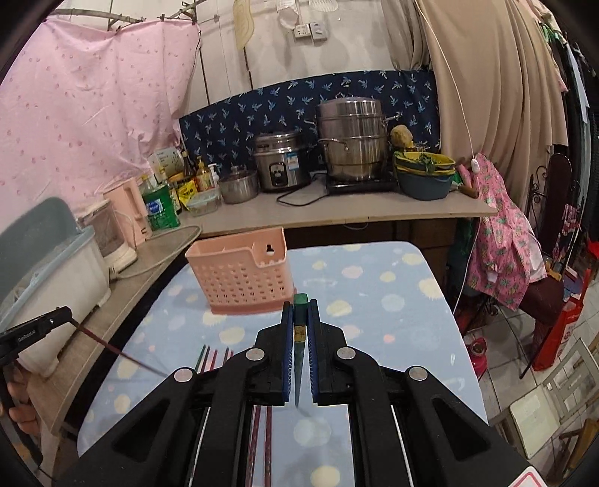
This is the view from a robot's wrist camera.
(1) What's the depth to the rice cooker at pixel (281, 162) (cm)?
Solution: approx. 91.3 cm
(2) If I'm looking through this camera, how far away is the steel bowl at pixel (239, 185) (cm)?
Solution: approx. 94.1 cm
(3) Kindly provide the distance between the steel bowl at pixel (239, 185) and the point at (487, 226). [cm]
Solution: approx. 103.6 cm
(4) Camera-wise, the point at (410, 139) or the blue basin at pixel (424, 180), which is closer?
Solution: the blue basin at pixel (424, 180)
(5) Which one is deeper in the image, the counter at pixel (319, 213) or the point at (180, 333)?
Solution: the counter at pixel (319, 213)
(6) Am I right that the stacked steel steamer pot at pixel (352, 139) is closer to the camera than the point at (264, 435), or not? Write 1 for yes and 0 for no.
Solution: 0
